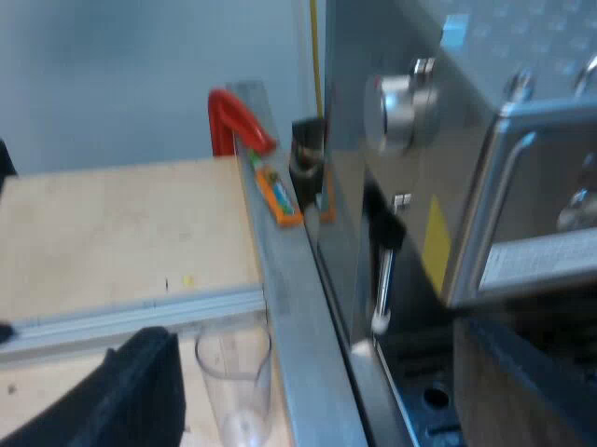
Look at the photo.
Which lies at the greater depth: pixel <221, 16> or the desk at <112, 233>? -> pixel <221, 16>
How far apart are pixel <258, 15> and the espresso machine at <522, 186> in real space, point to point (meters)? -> 1.023
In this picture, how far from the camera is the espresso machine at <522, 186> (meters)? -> 0.220
